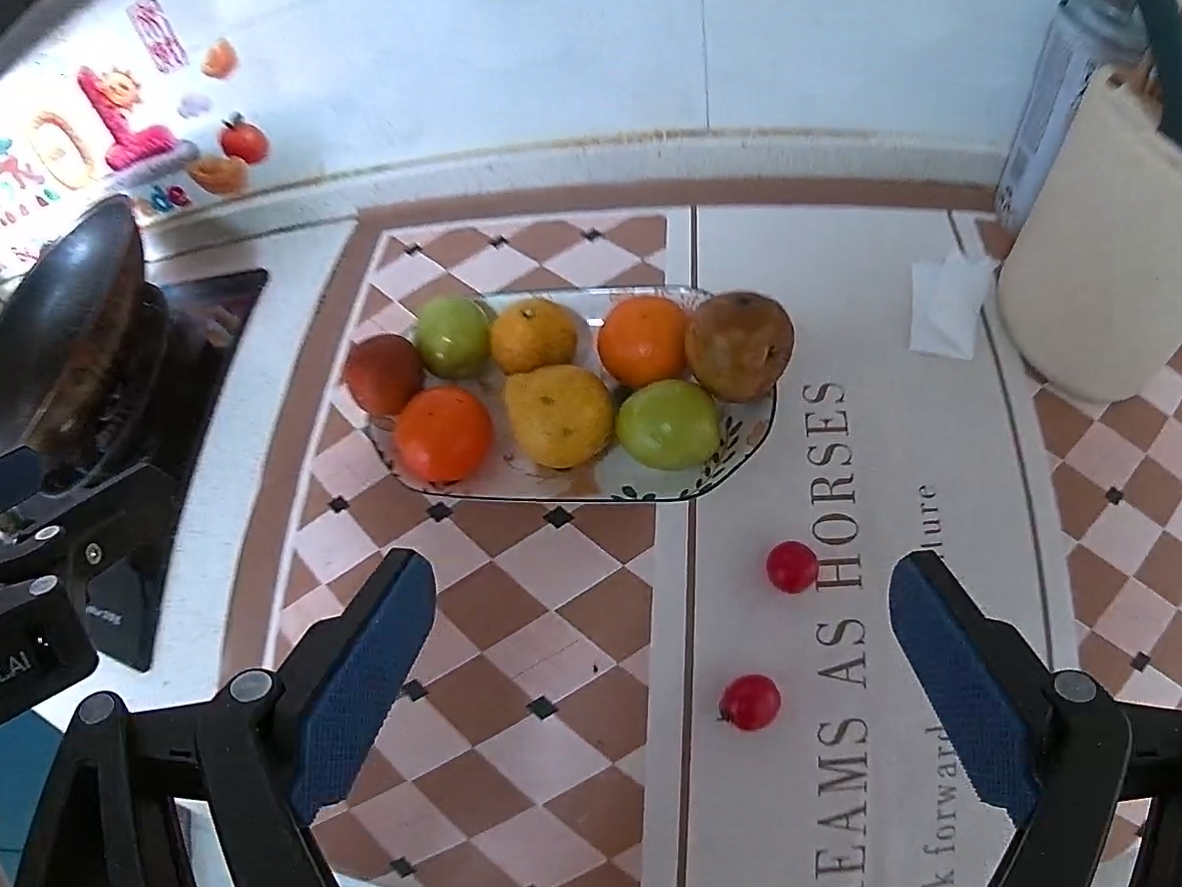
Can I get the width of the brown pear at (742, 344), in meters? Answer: 0.06 m
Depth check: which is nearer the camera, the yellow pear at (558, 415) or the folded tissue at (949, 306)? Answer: the yellow pear
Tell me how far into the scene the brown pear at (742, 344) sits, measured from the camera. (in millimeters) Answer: 340 mm
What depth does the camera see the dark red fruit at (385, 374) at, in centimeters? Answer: 37 cm
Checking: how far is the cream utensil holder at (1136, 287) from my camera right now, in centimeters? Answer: 29 cm
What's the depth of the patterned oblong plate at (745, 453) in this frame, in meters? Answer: 0.36 m
